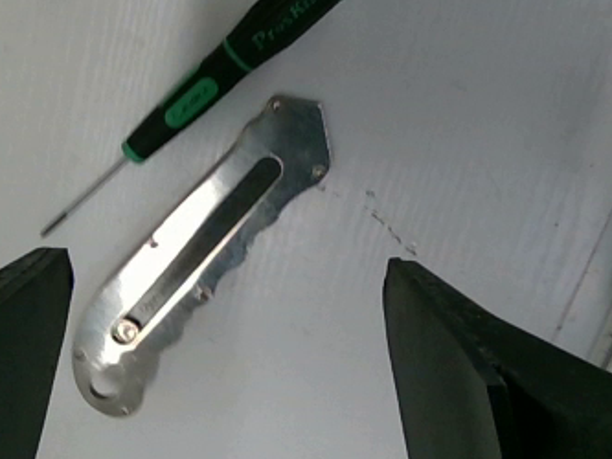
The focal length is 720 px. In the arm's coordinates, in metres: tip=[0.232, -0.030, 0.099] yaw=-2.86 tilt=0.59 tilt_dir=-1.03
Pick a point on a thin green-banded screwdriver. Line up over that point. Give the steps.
Thin green-banded screwdriver: at (234, 68)
Where the gripper would land: (280, 164)
Error right in the picture ≈ -0.013 m
Error up in the picture ≈ 0.032 m
Picture right, in the arm's axes = (cos(yaw), sin(yaw)) = (cos(-2.86), sin(-2.86)) = (-0.961, -0.278)
Picture up, in the arm's axes = (-sin(yaw), cos(yaw)) = (0.278, -0.961)
Move = error right × picture right + error up × picture up = -0.013 × (-0.961, -0.278) + 0.032 × (0.278, -0.961) = (0.021, -0.027) m
Goal = tip + move = (0.232, -0.030) + (0.021, -0.027) = (0.253, -0.057) m
Length of the move = √(0.021² + (-0.027)²) = 0.034 m
Already lined up (within 0.02 m)? 0.034 ≥ 0.02, so no
